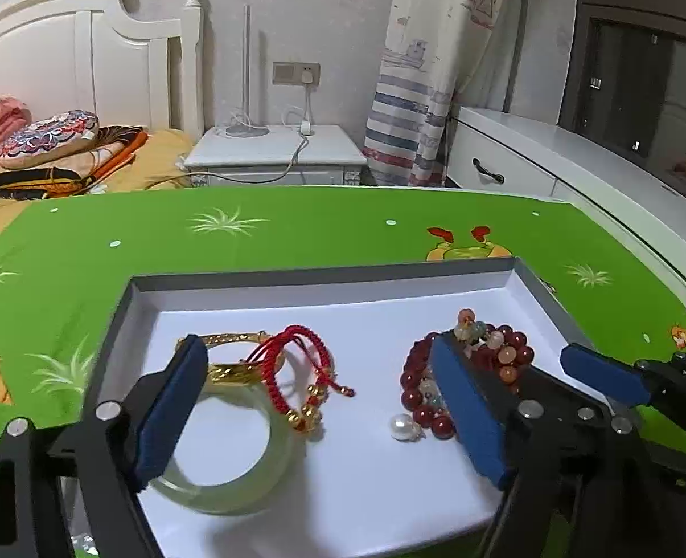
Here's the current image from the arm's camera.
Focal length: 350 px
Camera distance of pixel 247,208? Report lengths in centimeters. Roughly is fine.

35 centimeters

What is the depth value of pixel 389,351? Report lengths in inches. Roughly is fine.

9 inches

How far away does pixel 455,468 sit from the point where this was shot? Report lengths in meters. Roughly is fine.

0.16 meters

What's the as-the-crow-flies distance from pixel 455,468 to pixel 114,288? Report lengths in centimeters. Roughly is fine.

26 centimeters

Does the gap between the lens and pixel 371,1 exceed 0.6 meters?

yes

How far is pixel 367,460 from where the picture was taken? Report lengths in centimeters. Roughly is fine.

16 centimeters

